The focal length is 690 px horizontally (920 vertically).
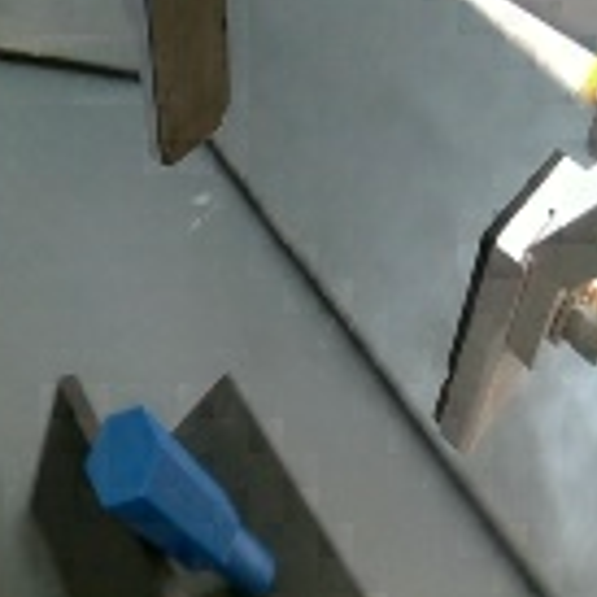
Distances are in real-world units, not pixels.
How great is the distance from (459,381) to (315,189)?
14.36 inches

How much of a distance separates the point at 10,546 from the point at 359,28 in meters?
0.39

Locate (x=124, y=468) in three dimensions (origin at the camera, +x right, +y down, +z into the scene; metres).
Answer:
(-0.046, 0.033, 0.175)

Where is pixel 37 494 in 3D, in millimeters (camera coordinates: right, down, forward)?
(-96, 54, 243)

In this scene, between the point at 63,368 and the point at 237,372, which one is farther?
the point at 237,372

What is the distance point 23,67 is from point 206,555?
1.141 ft

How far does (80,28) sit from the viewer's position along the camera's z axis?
0.49 metres

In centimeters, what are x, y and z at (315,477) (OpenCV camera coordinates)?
(0.9, 6.7, 33.8)

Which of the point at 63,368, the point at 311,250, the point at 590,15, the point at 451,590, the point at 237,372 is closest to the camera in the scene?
the point at 590,15

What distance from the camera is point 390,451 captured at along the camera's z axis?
1.260 feet

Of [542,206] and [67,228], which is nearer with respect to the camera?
[542,206]

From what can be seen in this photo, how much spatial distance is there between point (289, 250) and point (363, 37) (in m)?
0.14

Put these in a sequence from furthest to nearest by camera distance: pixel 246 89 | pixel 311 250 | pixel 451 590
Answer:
pixel 246 89
pixel 311 250
pixel 451 590

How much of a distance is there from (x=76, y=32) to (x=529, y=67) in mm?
316

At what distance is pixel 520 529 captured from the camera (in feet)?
1.22

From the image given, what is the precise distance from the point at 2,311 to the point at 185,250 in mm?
129

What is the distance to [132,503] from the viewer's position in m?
0.17

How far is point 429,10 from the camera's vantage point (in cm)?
51.9

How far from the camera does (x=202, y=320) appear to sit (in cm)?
37.7

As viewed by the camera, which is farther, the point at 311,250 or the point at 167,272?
the point at 311,250

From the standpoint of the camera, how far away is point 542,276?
4.22 inches

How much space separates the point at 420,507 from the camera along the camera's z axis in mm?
363

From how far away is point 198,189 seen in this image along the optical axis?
18.58 inches
